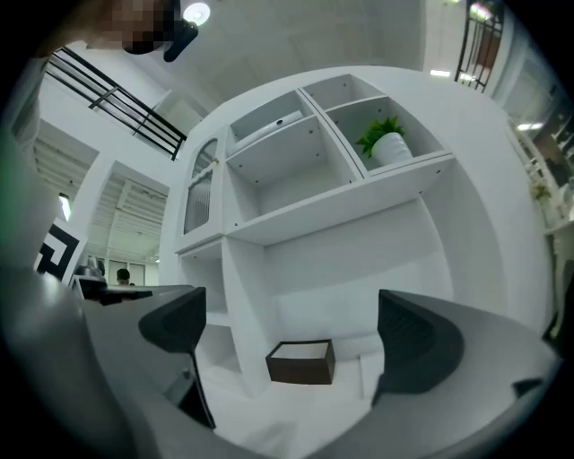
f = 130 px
- 3D dist pixel 289,307 to pixel 204,191 (mm): 564
- pixel 289,307 camera distance (mm): 486
- pixel 335,302 camera distance (mm): 431
- pixel 295,307 observed depth (mm): 477
- distance camera to pixel 319,319 (mm): 433
- pixel 204,191 depth estimate (mm): 478
- depth reading for pixel 212,316 (mm): 377
